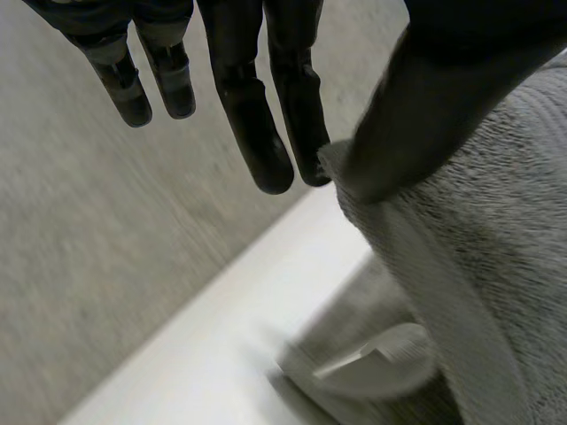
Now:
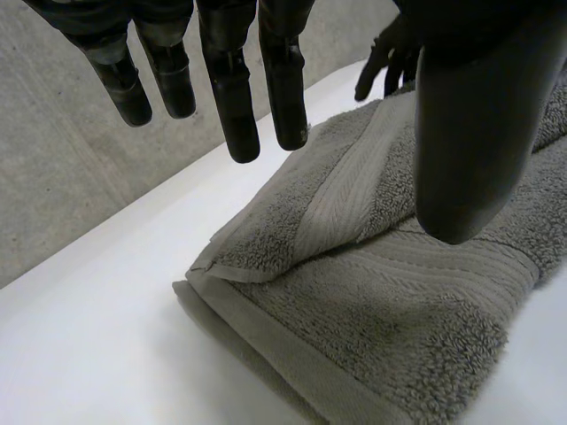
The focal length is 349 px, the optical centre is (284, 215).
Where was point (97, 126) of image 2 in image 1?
[195, 194]
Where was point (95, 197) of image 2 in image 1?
[199, 263]
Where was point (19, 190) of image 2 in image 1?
[135, 266]
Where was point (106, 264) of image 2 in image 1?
[218, 341]
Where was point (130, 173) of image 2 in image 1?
[228, 234]
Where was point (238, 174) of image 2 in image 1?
[339, 228]
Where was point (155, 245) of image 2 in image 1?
[265, 320]
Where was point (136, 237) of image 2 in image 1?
[244, 308]
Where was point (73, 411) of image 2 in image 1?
out of view
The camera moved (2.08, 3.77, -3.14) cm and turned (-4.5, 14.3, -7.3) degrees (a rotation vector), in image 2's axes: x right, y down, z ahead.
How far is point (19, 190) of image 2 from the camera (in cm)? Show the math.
Match in image 1: (135, 266)
Lens distortion: small
With the camera's turn undone = (135, 266) rotated by (4.5, -14.3, 7.3) degrees = (14, 216)
Disparity in y = 216 - 190 = 26 px
Pixels from centre = 216 - 215 = 1 px
Depth = (focal length · move down - pixels from centre · move ahead) / disparity = (349 · 3.77 - 1 · (-3.14)) / 26 = (1315.73 - (-3.14)) / 26 = 1318.87 / 26 = 50.7 cm
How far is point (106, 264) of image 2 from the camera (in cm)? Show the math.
Match in image 1: (218, 341)
Lens distortion: small
With the camera's turn undone = (218, 341) rotated by (4.5, -14.3, 7.3) degrees = (109, 305)
Disparity in y = 305 - 264 = 41 px
Pixels from centre = 305 - 215 = 90 px
Depth = (focal length · move down - pixels from centre · move ahead) / disparity = (349 · 3.77 - 90 · (-3.14)) / 41 = (1315.73 - (-282.6)) / 41 = 1598.33 / 41 = 39.0 cm
